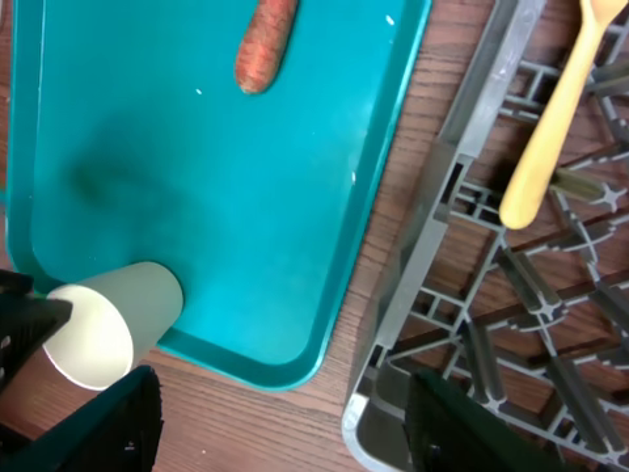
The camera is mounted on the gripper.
<question>How far from pixel (366, 157) is pixel (267, 451)? Answer in m.</question>
<answer>The segment joining pixel (267, 451) and pixel (366, 157) has a length of 0.263m.</answer>
<question>What's the camera's distance to pixel (228, 407)? Answer in m.</question>
<answer>Pixel (228, 407) lies at roughly 0.365m from the camera.</answer>
<question>Please determine whether pixel (34, 286) is closer to the camera than pixel (547, 126).</question>
<answer>No</answer>
<question>How far back from the lens is pixel (367, 119)? Answer in m.</question>
<answer>Looking through the camera, pixel (367, 119) is about 0.278m away.</answer>
